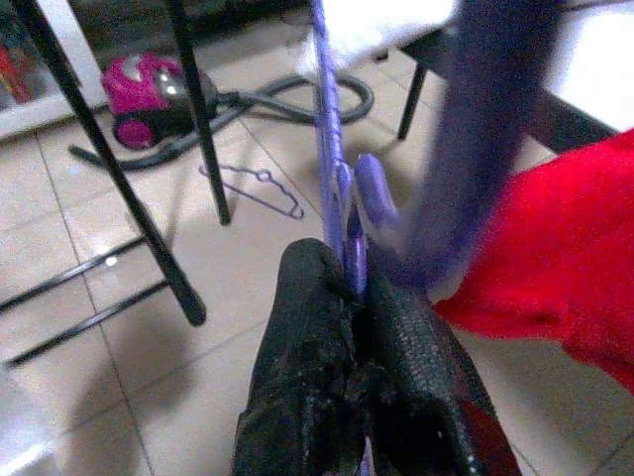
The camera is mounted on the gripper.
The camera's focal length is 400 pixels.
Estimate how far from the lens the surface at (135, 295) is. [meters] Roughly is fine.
0.83 m
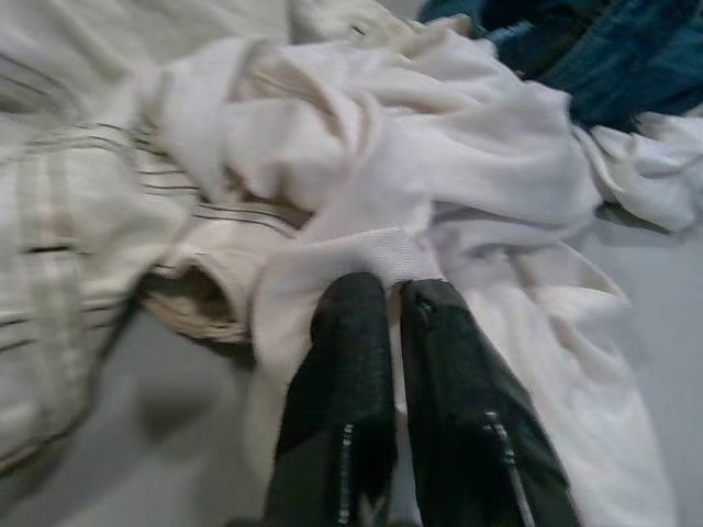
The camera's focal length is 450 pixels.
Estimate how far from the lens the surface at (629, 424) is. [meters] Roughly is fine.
0.14 m
